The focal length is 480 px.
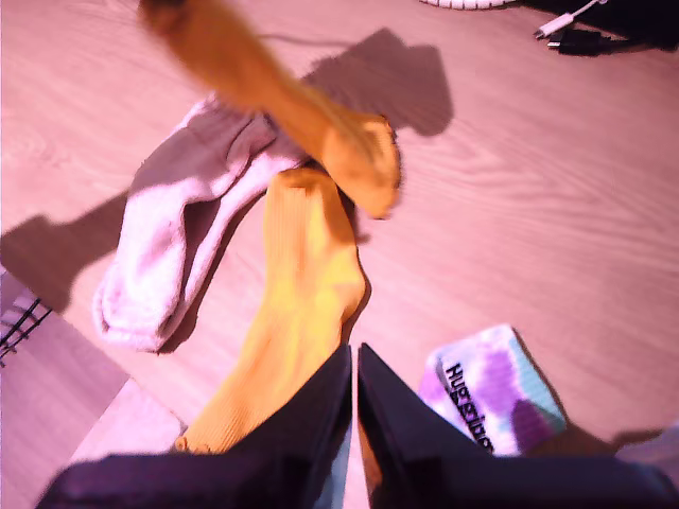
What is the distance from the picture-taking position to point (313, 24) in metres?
0.468

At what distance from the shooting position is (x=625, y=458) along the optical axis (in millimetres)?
250

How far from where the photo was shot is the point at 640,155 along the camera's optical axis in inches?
13.69

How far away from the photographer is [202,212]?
389 millimetres

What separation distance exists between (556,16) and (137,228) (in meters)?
0.389

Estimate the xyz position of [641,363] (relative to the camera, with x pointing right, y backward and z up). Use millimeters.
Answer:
(179, -293, -65)

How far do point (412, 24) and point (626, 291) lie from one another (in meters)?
0.295

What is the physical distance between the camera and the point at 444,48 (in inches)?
16.72

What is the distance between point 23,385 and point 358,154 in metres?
1.285

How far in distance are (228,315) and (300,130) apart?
5.79 inches

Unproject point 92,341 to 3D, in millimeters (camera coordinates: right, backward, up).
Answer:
(-197, -374, -66)

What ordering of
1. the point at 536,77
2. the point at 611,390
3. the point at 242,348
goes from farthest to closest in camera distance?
1. the point at 536,77
2. the point at 242,348
3. the point at 611,390

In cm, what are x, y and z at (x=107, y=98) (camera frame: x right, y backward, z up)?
(-23.9, -48.2, 15.9)

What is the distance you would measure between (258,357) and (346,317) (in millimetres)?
66

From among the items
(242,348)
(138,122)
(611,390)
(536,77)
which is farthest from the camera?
(138,122)

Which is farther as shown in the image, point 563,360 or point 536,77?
point 536,77

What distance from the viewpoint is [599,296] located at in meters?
0.314

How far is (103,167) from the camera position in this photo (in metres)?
0.446

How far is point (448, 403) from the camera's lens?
0.282 m

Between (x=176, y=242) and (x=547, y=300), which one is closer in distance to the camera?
(x=547, y=300)

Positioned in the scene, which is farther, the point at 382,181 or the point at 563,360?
the point at 382,181

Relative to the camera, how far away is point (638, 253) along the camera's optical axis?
32.0 cm

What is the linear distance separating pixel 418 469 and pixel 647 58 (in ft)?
1.409
